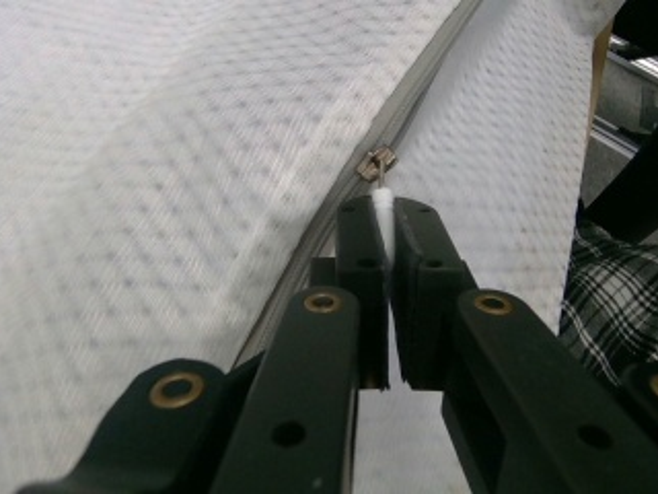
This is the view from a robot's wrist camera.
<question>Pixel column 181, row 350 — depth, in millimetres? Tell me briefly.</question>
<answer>In this image, the depth of pixel column 181, row 350 is roughly 125 millimetres.</answer>
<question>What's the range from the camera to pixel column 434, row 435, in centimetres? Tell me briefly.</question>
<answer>Relative to the camera, pixel column 434, row 435 sits at a depth of 13.8 centimetres.</answer>
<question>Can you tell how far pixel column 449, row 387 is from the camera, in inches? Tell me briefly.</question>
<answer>The distance from the camera to pixel column 449, row 387 is 3.1 inches.</answer>
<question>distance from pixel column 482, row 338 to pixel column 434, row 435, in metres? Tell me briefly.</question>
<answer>From pixel column 482, row 338 to pixel column 434, row 435 it is 0.088 metres.</answer>
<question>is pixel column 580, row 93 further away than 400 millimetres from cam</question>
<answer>no</answer>
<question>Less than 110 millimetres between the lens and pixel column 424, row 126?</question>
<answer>no</answer>
